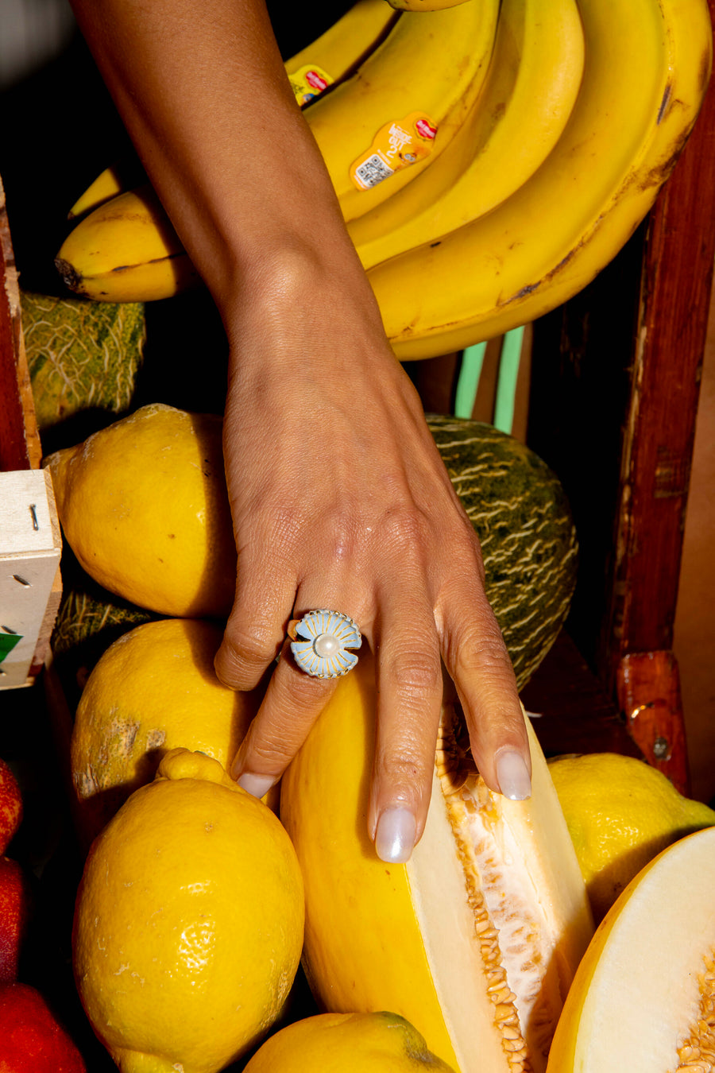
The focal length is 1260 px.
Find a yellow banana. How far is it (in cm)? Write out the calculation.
Pixel: (125, 252)
Opposite edges: (58, 254), (184, 250)
Size in pixels = sqrt((184 - 58)^2 + (254 - 250)^2) = 126 px
True size: about 4.9 cm
Depth = focal length * true size / size in pixels = 1260 * 4.9 / 126 = 49.0 cm
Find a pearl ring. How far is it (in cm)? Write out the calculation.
Pixel: (325, 643)
Opposite edges: (288, 624), (356, 661)
Size in pixels = sqrt((356 - 288)^2 + (661 - 624)^2) = 77 px
True size: about 2.3 cm
Depth = focal length * true size / size in pixels = 1260 * 2.3 / 77 = 37.6 cm
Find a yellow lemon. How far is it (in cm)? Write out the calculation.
Pixel: (151, 714)
Opposite edges: (76, 820), (220, 629)
Size in pixels = sqrt((220 - 76)^2 + (820 - 629)^2) = 239 px
True size: about 7.7 cm
Depth = focal length * true size / size in pixels = 1260 * 7.7 / 239 = 40.6 cm
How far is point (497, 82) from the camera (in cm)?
52.6
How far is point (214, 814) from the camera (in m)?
0.354
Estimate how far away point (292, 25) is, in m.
0.666
